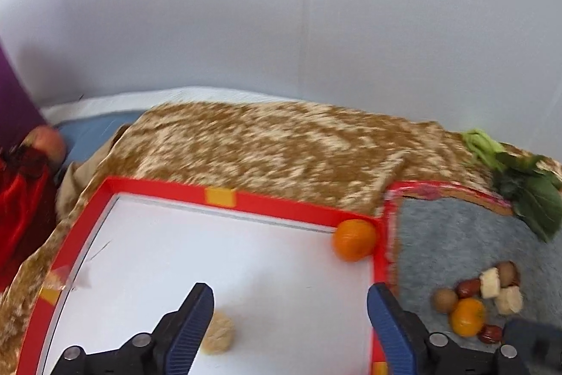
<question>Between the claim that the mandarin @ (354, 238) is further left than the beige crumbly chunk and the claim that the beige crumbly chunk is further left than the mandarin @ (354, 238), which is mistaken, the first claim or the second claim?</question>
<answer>The first claim</answer>
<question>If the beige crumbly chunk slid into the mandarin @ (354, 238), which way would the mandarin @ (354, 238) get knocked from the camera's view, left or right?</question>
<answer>Right</answer>
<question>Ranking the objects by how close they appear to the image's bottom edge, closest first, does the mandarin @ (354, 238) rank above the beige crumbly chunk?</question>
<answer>No</answer>
